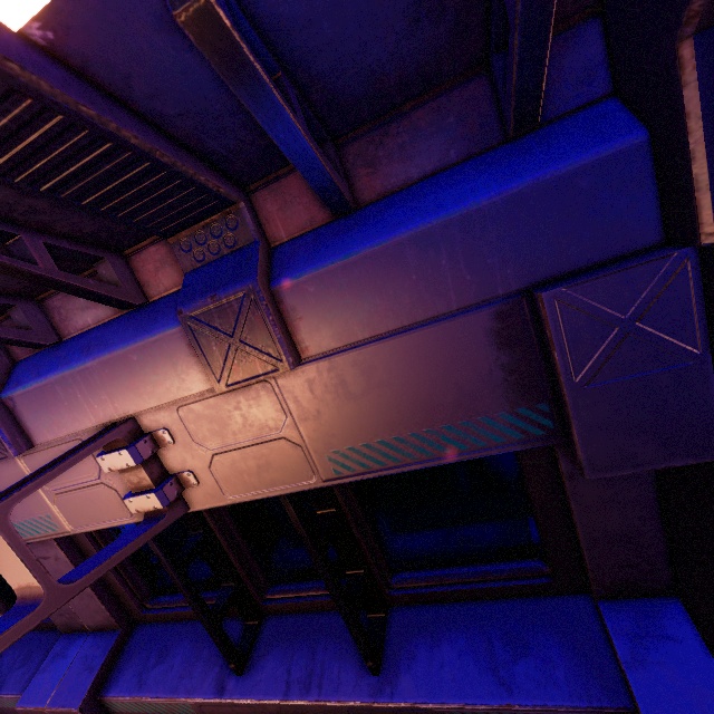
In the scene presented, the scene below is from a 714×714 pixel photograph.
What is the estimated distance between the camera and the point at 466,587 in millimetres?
2537

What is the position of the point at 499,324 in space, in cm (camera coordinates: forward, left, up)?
(134, -53, 12)

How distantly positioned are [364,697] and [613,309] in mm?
2827

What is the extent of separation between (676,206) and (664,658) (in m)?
2.31

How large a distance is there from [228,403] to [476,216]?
4.44 ft

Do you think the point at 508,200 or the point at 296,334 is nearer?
the point at 508,200

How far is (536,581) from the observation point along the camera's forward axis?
94.3 inches

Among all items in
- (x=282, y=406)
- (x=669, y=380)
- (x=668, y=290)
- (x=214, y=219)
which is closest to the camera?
(x=668, y=290)

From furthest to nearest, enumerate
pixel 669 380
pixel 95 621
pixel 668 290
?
pixel 95 621, pixel 669 380, pixel 668 290

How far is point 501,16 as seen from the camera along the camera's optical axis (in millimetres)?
993

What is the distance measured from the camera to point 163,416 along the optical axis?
185cm

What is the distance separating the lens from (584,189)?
113cm

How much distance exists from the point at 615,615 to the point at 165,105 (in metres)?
3.23

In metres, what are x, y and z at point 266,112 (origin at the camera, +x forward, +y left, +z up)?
(0.93, 0.24, 0.64)

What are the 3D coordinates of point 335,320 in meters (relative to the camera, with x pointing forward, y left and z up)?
(1.46, 0.09, 0.15)

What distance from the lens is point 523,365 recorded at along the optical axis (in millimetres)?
1376

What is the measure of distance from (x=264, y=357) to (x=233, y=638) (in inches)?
117

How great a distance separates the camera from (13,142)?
0.89 metres

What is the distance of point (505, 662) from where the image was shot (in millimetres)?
2229

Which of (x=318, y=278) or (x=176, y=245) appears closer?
(x=318, y=278)

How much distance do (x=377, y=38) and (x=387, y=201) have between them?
490 mm

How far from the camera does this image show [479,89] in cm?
124

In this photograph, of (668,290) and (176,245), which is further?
(176,245)
